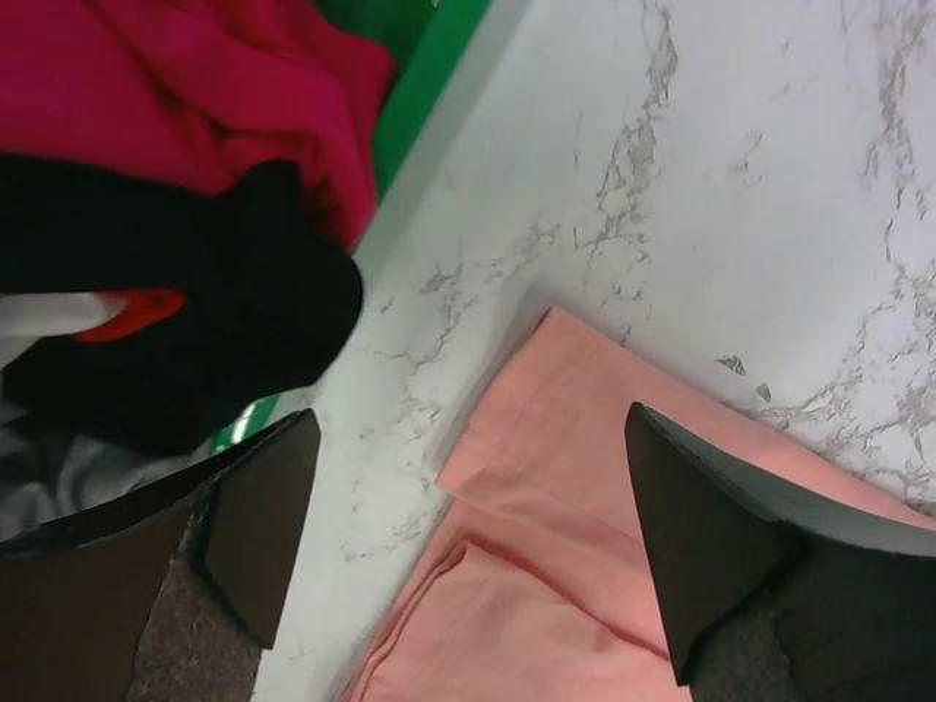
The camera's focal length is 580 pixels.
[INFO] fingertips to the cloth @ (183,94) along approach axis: 45 millimeters
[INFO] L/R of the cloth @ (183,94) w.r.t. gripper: Left
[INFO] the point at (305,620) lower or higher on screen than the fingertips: Lower
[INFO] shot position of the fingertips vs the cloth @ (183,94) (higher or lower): Lower
